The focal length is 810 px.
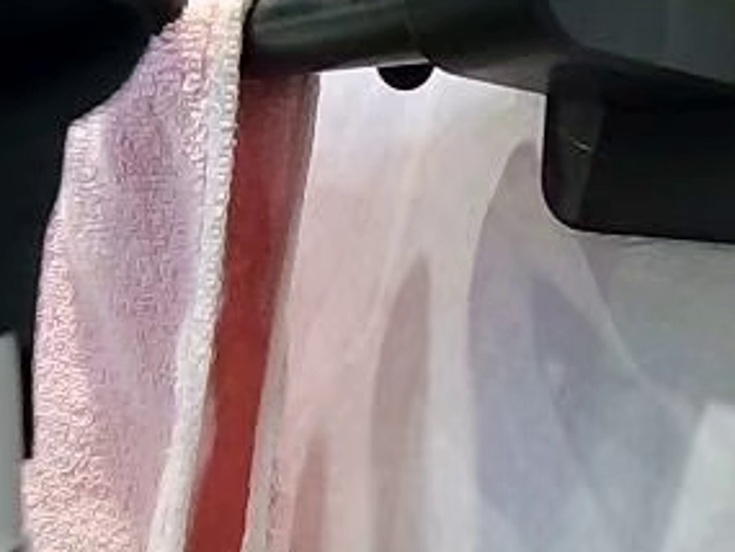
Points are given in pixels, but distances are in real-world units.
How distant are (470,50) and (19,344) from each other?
0.270 ft

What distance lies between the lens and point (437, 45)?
12.8 centimetres

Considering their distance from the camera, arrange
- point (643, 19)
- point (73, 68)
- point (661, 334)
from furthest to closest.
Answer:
point (661, 334) > point (643, 19) > point (73, 68)

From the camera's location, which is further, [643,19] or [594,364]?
[594,364]

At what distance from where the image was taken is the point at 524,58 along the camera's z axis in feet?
0.41

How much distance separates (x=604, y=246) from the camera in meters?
0.18

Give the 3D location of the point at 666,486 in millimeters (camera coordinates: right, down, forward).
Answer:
(62, 44, 174)

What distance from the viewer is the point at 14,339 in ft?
0.24

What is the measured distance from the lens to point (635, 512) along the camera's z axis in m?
0.18

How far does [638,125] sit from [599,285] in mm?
37

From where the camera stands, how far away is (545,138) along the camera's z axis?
0.19 m

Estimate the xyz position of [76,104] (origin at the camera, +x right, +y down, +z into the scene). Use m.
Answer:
(-0.024, -0.014, 0.064)

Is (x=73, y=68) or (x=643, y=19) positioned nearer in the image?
(x=73, y=68)

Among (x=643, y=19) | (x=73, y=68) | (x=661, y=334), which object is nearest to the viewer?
(x=73, y=68)

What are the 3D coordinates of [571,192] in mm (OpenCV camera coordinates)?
(46, -19, 186)

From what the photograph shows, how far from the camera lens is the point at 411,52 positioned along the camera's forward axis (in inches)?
5.40

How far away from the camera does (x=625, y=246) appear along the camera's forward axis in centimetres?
18.0

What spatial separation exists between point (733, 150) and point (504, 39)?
0.212 ft

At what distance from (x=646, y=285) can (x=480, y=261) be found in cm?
4.6

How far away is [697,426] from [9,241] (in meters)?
0.14

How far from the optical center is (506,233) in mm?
204

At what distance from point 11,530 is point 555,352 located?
0.14 meters

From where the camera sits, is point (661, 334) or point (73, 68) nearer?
point (73, 68)
